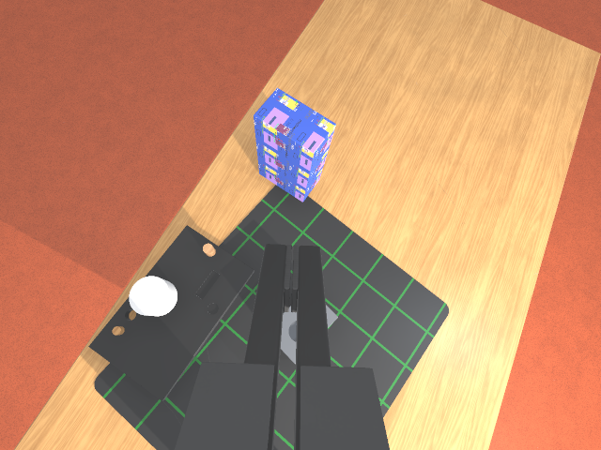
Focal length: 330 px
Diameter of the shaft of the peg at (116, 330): 1.1 cm
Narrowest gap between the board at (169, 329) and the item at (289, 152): 13.5 cm
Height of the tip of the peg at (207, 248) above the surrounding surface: 2.3 cm
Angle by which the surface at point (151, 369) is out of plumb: 90 degrees
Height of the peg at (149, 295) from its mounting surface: 3.9 cm
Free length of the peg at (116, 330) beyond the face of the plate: 1.1 cm
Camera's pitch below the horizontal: 72 degrees
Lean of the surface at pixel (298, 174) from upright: 0 degrees
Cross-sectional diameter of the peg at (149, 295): 5.1 cm
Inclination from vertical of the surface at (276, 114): 90 degrees
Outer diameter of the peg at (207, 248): 1.4 cm
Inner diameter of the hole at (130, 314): 1.5 cm
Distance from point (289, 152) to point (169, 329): 29.2 cm
